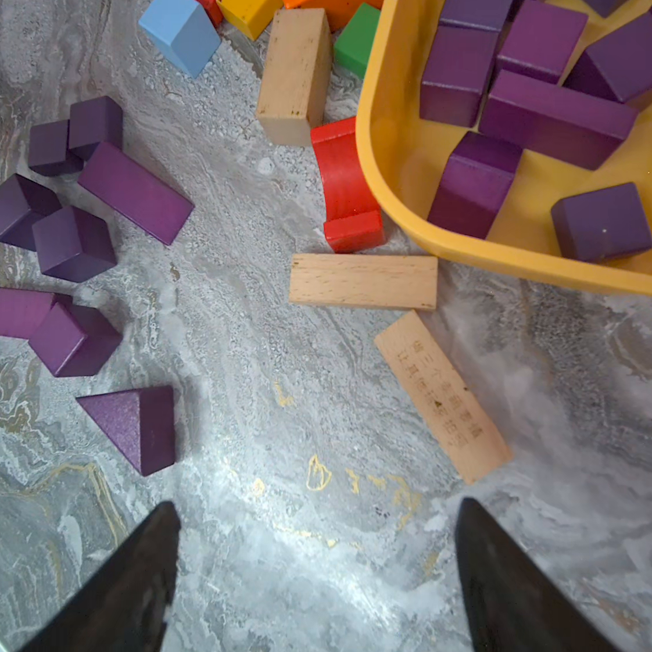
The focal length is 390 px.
<question>Is the miss distance between the gripper's straight path and the tan blocks greater than 1 cm? Yes or no?</question>
<answer>yes</answer>
<question>quick one: does the storage bin located at (537,271) move right or left to get to the tan blocks?</question>
<answer>left</answer>
<question>Would a robot that picked up the storage bin located at (537,271) and carried it to the tan blocks need to move it farther from the camera or closer to the camera?</question>
<answer>farther</answer>
